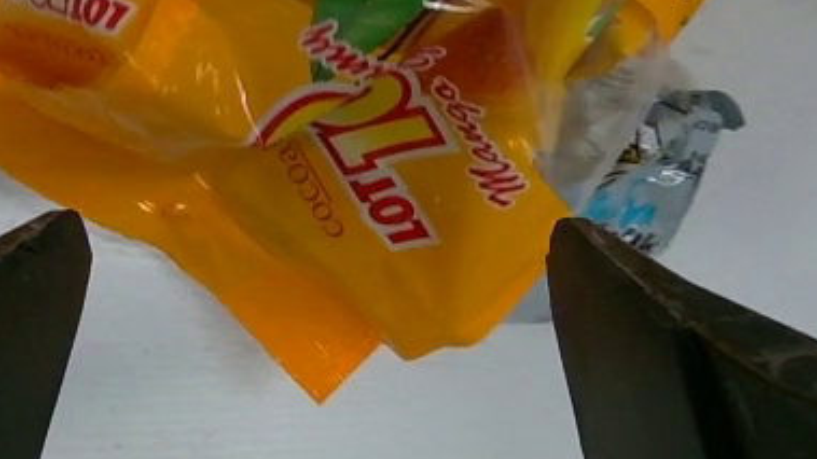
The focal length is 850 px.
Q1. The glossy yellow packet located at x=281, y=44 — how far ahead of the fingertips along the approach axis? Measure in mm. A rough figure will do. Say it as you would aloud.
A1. Twenty-eight millimetres

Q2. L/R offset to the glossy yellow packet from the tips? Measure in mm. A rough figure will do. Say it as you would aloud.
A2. Six millimetres left

